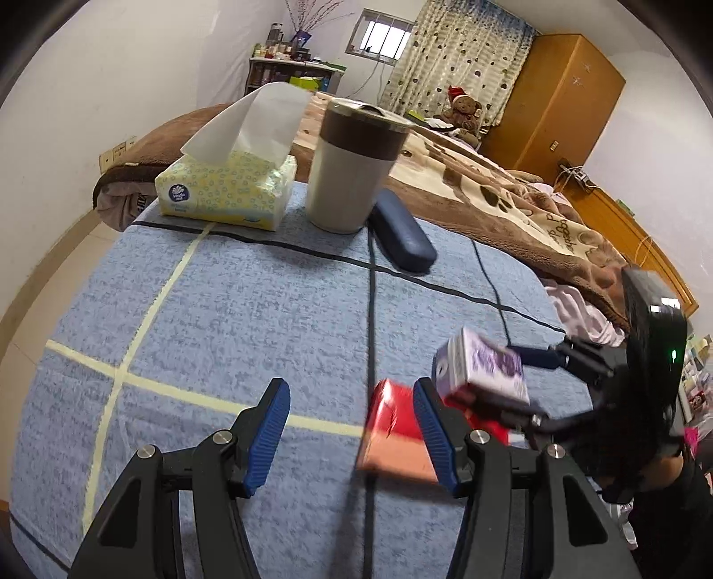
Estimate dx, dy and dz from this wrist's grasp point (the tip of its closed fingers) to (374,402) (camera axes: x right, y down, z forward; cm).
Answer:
(1.4, 2.4, 4.1)

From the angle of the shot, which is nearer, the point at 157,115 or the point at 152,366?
the point at 152,366

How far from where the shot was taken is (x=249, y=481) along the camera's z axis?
0.211 ft

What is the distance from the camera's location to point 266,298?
0.201m

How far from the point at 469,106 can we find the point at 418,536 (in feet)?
8.784

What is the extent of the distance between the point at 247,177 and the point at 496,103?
2.624 m

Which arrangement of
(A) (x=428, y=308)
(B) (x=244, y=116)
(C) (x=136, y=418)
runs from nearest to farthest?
(C) (x=136, y=418)
(B) (x=244, y=116)
(A) (x=428, y=308)

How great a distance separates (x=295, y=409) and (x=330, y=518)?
7.0cm

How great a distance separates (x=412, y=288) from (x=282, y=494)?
0.682ft

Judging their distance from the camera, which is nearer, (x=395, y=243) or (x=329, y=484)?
(x=329, y=484)

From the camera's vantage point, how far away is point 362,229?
0.299 m

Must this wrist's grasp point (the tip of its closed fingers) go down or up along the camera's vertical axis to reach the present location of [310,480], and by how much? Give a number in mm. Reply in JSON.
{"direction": "down", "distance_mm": 60}

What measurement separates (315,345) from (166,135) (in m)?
0.563

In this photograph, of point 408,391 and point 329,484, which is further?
point 408,391

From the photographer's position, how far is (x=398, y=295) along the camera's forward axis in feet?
0.819

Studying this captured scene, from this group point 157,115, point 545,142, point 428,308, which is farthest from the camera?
point 545,142

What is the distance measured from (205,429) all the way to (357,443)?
0.300 feet

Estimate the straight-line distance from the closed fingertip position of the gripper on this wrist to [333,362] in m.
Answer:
0.057

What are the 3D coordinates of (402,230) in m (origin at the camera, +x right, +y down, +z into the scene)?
(0.053, -0.088, 0.284)

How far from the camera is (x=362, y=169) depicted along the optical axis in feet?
0.751

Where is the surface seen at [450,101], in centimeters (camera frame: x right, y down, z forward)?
(86.3, -187.1, 178.3)

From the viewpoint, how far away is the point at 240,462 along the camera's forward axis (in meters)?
0.068

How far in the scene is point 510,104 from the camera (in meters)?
1.558

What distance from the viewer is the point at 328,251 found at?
10.11 inches

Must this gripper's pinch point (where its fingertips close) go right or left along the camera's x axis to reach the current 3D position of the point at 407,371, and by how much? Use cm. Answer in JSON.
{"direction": "right", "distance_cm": 4.0}

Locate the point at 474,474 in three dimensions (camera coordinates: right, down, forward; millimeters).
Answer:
(35, 47, 64)

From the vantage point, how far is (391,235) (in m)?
0.282
